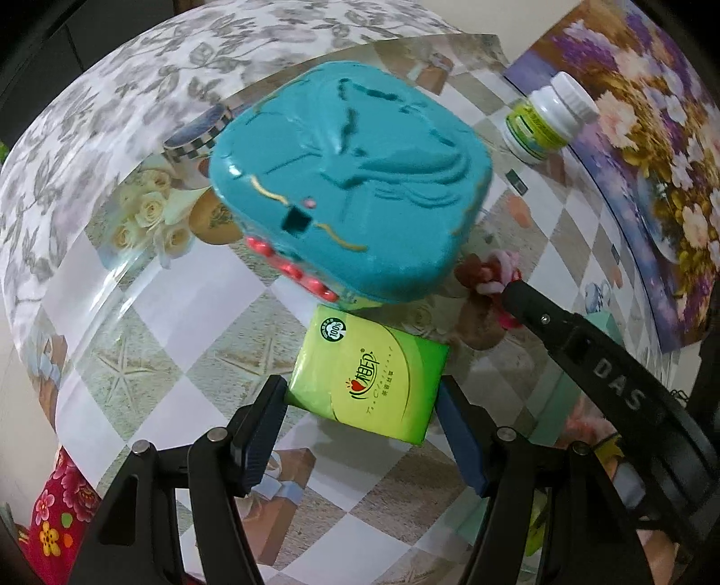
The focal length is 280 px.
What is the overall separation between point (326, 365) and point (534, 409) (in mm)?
177

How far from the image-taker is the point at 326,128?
6.4 centimetres

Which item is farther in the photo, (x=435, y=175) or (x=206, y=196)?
(x=206, y=196)

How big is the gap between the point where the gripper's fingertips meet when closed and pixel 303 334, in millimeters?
39

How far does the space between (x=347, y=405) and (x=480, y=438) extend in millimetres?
56

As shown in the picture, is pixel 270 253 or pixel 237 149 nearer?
pixel 237 149

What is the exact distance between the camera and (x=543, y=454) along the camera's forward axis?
67mm

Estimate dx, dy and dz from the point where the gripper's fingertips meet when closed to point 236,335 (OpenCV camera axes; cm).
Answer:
(-6.5, -2.1, 0.6)

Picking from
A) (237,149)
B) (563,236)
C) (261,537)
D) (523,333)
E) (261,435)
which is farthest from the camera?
(563,236)

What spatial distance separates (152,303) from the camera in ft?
0.411

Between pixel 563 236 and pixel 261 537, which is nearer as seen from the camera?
pixel 261 537

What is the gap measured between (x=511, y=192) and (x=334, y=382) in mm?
216

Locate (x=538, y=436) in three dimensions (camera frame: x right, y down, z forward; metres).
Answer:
(0.139, 0.098, 0.164)

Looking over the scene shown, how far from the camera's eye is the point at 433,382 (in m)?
0.114

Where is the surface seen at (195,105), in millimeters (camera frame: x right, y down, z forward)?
(-127, -159, 142)

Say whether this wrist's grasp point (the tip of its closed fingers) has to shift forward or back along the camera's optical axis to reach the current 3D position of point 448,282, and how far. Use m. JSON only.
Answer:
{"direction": "forward", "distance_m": 0.040}

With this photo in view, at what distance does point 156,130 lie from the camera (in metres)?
0.133

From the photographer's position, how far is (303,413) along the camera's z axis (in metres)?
0.140

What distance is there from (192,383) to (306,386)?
0.070 meters

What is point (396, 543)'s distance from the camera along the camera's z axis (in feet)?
0.452

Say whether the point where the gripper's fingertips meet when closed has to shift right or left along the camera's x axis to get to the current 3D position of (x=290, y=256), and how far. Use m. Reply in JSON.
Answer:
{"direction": "left", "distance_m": 0.021}

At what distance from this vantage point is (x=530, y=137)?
18.2cm

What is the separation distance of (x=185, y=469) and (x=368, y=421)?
75 millimetres

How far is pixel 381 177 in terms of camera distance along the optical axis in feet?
0.219

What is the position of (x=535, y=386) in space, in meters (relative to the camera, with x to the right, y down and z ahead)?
(0.140, 0.061, 0.181)

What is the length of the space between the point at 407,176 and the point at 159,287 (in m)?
0.141

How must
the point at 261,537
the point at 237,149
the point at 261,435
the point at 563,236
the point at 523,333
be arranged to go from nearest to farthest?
the point at 237,149 → the point at 261,435 → the point at 261,537 → the point at 523,333 → the point at 563,236
